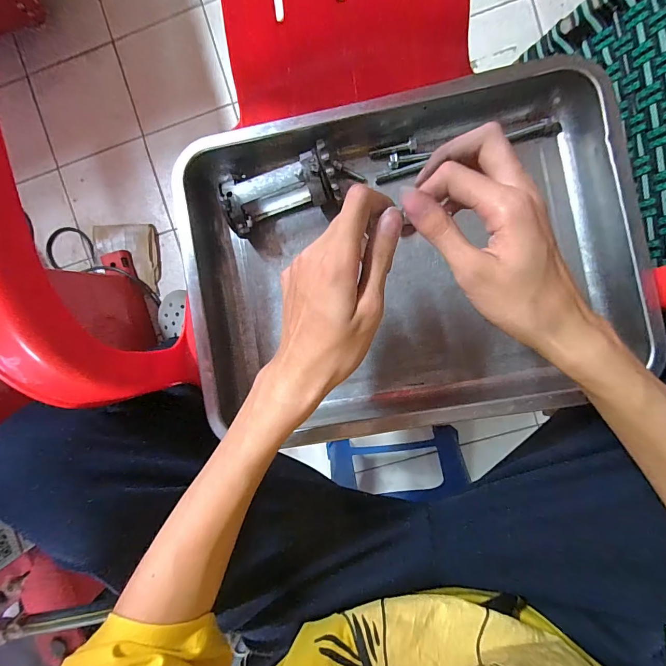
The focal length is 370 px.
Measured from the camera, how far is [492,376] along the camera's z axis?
0.355 m

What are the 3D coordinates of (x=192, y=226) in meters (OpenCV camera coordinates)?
(-0.132, -0.099, 0.350)

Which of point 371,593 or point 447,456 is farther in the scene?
point 447,456

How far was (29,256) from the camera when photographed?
0.230m

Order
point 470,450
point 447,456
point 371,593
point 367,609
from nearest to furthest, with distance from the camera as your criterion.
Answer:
point 367,609
point 371,593
point 447,456
point 470,450

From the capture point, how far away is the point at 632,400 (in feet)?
0.715

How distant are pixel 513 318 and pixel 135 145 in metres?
0.866

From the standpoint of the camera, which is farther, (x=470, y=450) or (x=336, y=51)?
(x=470, y=450)

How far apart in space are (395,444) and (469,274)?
2.110ft

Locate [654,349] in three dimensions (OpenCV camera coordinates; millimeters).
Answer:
(259, 14, 301)

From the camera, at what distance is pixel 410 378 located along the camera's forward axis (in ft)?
1.188

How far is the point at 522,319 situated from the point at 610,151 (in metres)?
0.208

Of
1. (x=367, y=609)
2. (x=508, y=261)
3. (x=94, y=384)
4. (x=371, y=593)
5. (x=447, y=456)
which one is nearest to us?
(x=508, y=261)

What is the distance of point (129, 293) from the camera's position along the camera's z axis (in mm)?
802

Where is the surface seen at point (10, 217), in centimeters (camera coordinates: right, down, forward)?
(-19.0, -6.8, 22.0)

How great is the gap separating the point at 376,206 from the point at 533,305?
109 mm

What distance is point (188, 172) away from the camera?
348 mm

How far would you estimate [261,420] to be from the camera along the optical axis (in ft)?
0.824

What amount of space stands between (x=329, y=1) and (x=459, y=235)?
268mm

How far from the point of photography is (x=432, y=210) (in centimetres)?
22.3

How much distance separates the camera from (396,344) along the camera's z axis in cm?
36.4

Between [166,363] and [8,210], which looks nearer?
[8,210]

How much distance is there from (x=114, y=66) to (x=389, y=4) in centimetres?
74.6
